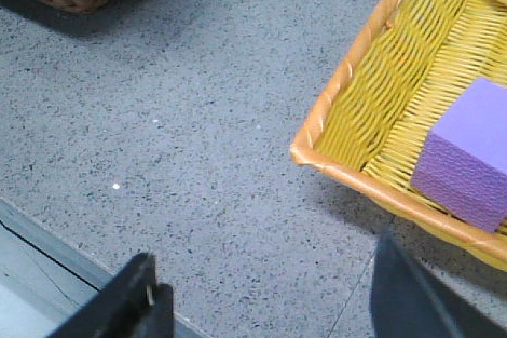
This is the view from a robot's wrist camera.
What's the sideways correction so the jaws line up with the yellow basket located at (435,35)?
A. left by 0.138m B. right by 0.138m
B. right by 0.138m
What's the sideways correction so the jaws line up with the purple block located at (490,144)?
A. right by 0.127m B. left by 0.127m
A. right by 0.127m
Report the distance the purple block located at (490,144) lies ahead of the fingertips along the gripper's heading.
A. 0.098m B. 0.186m C. 0.027m D. 0.052m
B. 0.186m
Please estimate how far the yellow basket located at (435,35) lies ahead of the gripper tips along its pointing axis.
A. 0.336m B. 0.214m C. 0.136m
A. 0.336m
